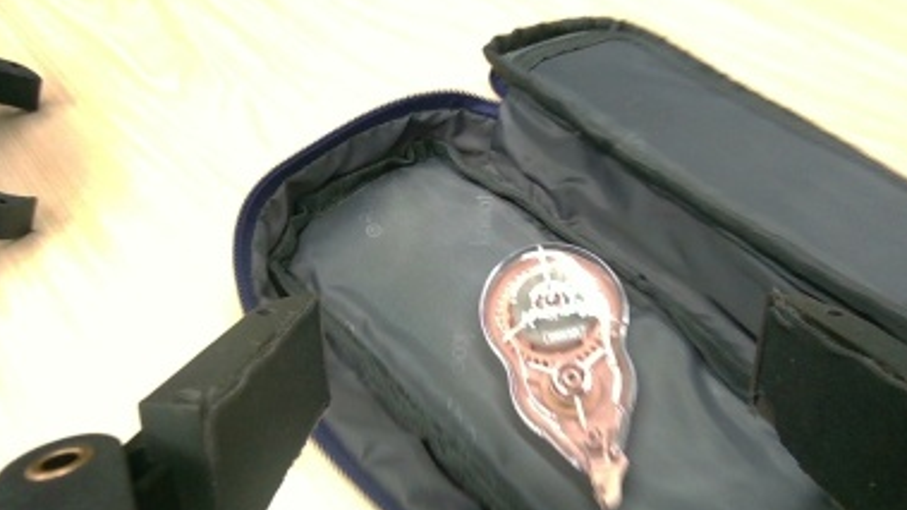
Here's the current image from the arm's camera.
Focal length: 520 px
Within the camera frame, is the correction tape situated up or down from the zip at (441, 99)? Down
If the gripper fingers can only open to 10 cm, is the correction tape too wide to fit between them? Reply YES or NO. NO
